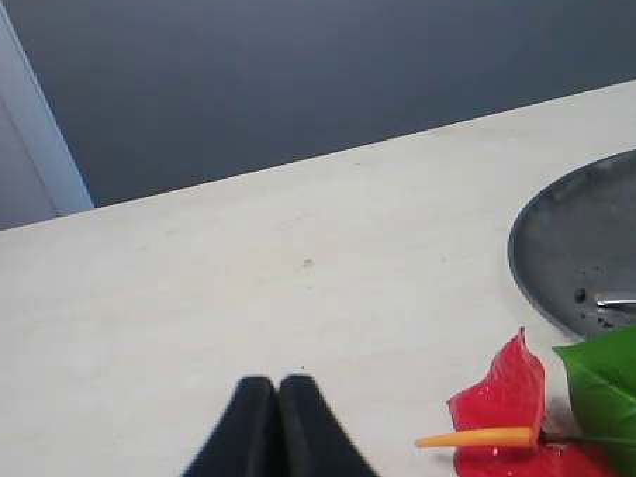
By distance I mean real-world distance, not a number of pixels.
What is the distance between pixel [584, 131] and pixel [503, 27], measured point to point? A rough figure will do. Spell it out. forty centimetres
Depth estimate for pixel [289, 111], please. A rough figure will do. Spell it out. one hundred centimetres
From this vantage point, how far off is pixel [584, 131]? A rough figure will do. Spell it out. sixty-four centimetres
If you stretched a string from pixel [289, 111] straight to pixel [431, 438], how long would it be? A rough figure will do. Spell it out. seventy-two centimetres
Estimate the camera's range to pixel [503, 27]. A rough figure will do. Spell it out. ninety-eight centimetres
